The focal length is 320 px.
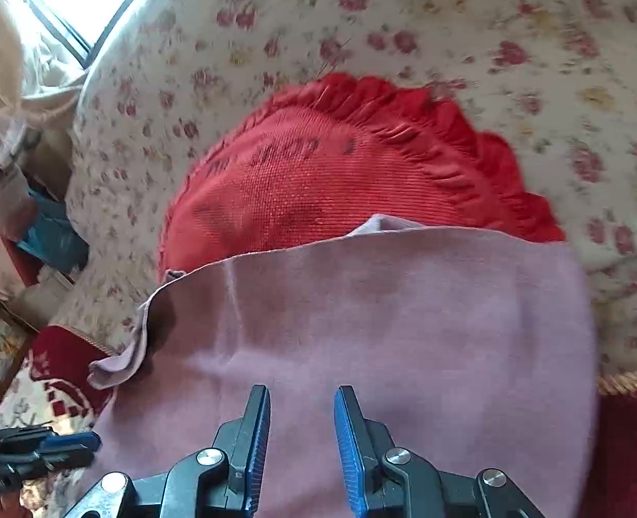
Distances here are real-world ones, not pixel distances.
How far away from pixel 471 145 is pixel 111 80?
0.534 metres

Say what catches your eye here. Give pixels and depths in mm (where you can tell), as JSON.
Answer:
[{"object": "red ruffled cushion", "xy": [324, 171], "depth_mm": 186}, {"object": "floral upholstered seat", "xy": [525, 41]}]

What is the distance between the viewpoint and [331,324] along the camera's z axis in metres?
0.166

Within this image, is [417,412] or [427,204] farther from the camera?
[427,204]

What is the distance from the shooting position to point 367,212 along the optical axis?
171 mm

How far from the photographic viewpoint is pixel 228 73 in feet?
0.990

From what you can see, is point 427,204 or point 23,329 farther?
point 23,329

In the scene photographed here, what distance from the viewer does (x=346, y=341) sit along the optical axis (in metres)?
0.159

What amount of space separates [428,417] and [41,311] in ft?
5.653

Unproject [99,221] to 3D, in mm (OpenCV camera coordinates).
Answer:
(-480, -105, 588)

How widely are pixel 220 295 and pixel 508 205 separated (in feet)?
0.634

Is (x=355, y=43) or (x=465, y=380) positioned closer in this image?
(x=465, y=380)

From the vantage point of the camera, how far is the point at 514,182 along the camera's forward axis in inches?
6.96

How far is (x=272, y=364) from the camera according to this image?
0.174 metres

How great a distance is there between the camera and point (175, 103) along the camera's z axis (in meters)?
0.347

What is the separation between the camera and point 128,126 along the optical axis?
417 millimetres

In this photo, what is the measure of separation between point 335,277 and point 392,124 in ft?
0.339

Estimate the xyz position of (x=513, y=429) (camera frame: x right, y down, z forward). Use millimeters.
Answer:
(85, 67, 102)
